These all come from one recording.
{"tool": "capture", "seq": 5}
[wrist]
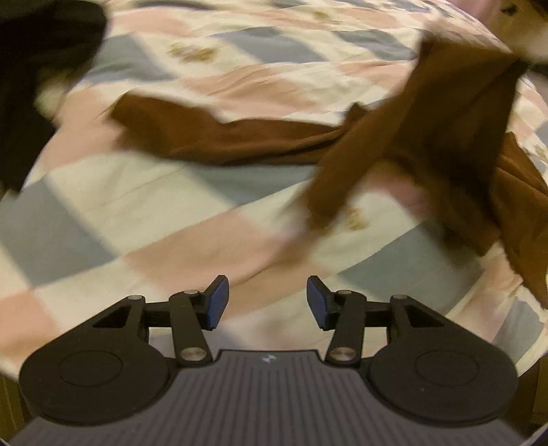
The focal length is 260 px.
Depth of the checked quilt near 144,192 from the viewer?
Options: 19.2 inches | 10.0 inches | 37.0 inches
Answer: 10.0 inches
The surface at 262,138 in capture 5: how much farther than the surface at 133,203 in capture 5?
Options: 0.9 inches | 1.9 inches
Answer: 1.9 inches
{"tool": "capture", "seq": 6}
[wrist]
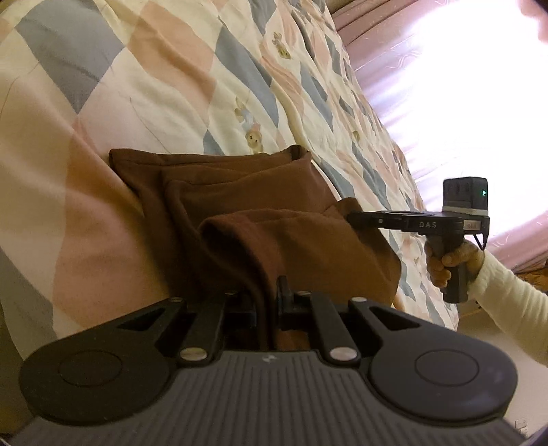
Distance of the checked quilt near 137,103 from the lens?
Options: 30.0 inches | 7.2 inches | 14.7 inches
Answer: 7.2 inches
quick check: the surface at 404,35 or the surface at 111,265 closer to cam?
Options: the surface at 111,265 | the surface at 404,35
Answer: the surface at 111,265
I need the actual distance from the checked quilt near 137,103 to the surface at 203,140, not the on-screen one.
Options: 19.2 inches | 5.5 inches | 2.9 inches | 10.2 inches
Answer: 2.9 inches
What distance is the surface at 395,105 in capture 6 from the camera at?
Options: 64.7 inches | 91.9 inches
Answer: 64.7 inches
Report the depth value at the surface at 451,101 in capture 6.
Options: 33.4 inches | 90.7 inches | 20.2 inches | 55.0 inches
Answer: 55.0 inches
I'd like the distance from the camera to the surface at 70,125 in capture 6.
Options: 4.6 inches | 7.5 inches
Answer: 4.6 inches
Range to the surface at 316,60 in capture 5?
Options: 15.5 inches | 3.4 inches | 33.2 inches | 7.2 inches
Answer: 15.5 inches
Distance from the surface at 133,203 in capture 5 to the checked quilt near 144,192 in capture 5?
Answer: 0.7 inches
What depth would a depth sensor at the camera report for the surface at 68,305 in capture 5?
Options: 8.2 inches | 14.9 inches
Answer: 8.2 inches
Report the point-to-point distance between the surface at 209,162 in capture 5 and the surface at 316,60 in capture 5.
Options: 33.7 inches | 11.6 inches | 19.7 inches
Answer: 11.6 inches
